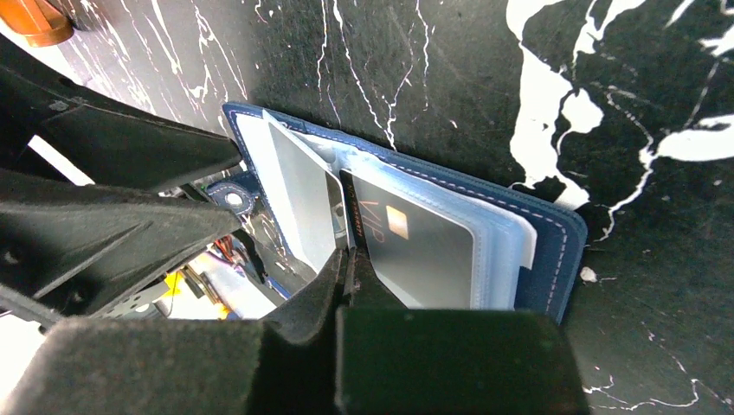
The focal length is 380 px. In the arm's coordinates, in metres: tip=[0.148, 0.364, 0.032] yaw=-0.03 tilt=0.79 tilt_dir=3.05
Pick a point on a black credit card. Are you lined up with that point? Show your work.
Black credit card: pixel (419, 245)
Spot straight below the gripper: (377, 231)
Error right in the picture ≈ 0.026 m
Error up in the picture ≈ 0.022 m (measured in the arm's xy plane; from this camera angle, the point appears below the landing spot)
Picture right, in the arm's axes = (cos(yaw), sin(yaw)) = (cos(-0.03), sin(-0.03)) = (1.000, -0.030)
Picture up, in the arm's axes = (-sin(yaw), cos(yaw)) = (0.030, 1.000)
Move = error right × picture right + error up × picture up = 0.026 × (1.000, -0.030) + 0.022 × (0.030, 1.000) = (0.027, 0.021) m
New position = tip + move = (0.148, 0.364) + (0.027, 0.021) = (0.175, 0.385) m
Length of the move = √(0.027² + 0.021²) = 0.034 m
Lined up (within 0.02 m)? 0.034 ≥ 0.02, so no
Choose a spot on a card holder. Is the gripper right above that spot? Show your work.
Card holder: pixel (546, 278)
Spot straight below the gripper: (377, 231)
Error right in the picture ≈ 0.064 m
Error up in the picture ≈ 0.036 m (measured in the arm's xy plane; from this camera angle, the point appears below the landing spot)
Picture right, in the arm's axes = (cos(yaw), sin(yaw)) = (cos(-0.03), sin(-0.03)) = (1.000, -0.030)
Picture up, in the arm's axes = (-sin(yaw), cos(yaw)) = (0.030, 1.000)
Move = error right × picture right + error up × picture up = 0.064 × (1.000, -0.030) + 0.036 × (0.030, 1.000) = (0.065, 0.034) m
New position = tip + move = (0.148, 0.364) + (0.065, 0.034) = (0.213, 0.398) m
Length of the move = √(0.065² + 0.034²) = 0.073 m
Lined up (within 0.02 m)? 0.073 ≥ 0.02, so no
